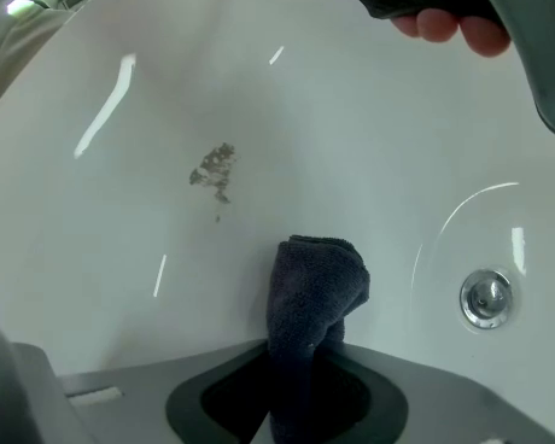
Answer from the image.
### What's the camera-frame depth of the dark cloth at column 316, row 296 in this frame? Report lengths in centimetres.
7.9

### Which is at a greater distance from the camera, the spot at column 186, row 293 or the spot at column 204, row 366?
spot at column 186, row 293

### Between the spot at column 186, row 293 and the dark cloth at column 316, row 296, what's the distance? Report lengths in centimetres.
8.9

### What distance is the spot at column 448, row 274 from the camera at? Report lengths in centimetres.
14.8

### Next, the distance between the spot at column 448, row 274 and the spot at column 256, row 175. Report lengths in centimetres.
22.3

